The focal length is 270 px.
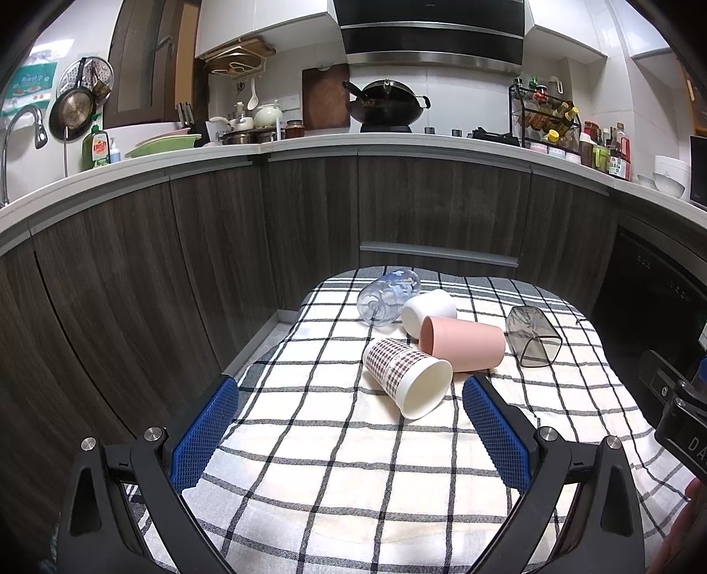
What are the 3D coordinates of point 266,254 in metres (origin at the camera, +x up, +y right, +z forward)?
(0.187, -0.343, 1.067)

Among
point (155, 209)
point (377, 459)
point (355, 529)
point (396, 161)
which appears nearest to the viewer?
point (355, 529)

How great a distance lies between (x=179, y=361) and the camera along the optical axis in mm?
651

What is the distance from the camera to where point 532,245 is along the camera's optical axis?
783mm

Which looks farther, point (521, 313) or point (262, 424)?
point (521, 313)

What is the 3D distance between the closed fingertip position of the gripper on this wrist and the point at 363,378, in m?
0.210

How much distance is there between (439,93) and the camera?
3.359 ft

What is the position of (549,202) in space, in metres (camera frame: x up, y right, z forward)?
(0.327, 0.670, 0.693)

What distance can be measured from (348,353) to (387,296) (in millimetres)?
100

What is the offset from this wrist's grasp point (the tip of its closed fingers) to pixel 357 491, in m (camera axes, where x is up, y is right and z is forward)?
(-0.137, 0.006, 0.069)

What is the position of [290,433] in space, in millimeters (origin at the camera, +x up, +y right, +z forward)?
(-141, -63, 258)

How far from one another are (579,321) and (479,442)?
0.385 metres

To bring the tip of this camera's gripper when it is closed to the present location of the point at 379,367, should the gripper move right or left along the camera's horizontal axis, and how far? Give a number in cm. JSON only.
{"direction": "right", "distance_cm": 3.2}

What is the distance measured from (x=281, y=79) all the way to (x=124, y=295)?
4.637ft

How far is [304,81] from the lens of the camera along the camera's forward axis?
1.122m

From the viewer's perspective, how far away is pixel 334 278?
1.934 ft

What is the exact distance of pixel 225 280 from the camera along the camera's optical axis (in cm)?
83.6

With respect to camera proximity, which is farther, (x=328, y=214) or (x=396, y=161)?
(x=328, y=214)

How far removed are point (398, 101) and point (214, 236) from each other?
81.6 centimetres

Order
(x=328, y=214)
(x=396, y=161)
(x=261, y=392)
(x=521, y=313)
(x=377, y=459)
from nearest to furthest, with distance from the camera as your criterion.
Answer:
(x=377, y=459), (x=261, y=392), (x=521, y=313), (x=396, y=161), (x=328, y=214)

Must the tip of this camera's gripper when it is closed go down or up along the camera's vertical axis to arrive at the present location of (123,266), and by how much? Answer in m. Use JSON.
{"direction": "up", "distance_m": 0.110}

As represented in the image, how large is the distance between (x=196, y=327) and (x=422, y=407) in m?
0.697

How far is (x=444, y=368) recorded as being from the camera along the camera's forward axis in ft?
0.870

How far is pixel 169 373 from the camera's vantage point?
2.007 feet

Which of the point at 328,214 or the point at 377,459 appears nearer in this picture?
the point at 377,459

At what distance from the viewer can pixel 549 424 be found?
0.236m
